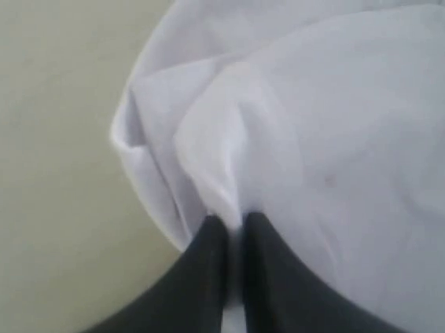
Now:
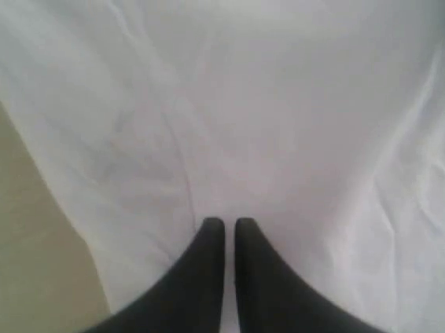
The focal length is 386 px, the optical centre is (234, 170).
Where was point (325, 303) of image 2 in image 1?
on the gripper
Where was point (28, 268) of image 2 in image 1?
out of view
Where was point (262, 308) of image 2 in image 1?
on the gripper
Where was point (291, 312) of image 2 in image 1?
on the gripper
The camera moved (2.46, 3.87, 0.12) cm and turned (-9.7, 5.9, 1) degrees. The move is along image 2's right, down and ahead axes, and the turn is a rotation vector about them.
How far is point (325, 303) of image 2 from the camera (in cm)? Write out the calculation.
Match in image 1: it moves with the camera, so can't triangulate
Depth ~ 7.7 cm
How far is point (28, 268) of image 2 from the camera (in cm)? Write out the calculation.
Match in image 1: out of view, so can't triangulate
Depth ~ 14.3 cm
